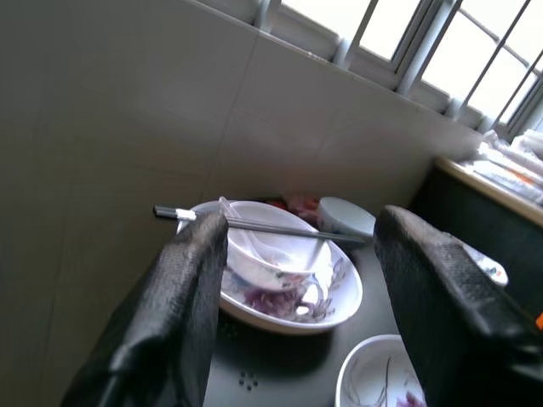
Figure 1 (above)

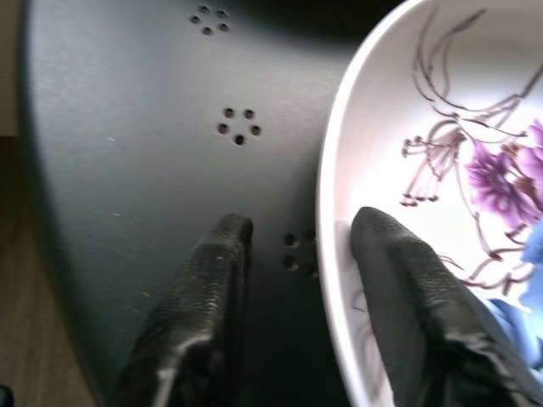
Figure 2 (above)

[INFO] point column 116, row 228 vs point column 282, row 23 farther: Point column 282, row 23.
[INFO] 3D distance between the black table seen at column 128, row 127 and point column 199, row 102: 0.027m.
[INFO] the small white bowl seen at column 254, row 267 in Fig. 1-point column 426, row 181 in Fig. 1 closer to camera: The small white bowl seen at column 254, row 267 in Fig. 1.
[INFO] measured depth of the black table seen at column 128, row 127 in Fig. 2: 0.119m.
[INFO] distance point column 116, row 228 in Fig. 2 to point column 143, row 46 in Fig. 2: 0.070m.
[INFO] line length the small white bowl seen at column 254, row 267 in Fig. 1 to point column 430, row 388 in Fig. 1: 0.253m.
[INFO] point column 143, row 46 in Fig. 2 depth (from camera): 0.128m.
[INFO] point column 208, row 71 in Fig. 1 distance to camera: 0.444m.
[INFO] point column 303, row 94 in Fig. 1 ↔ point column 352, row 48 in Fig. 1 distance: 0.148m.
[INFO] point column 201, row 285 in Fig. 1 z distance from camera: 0.069m.
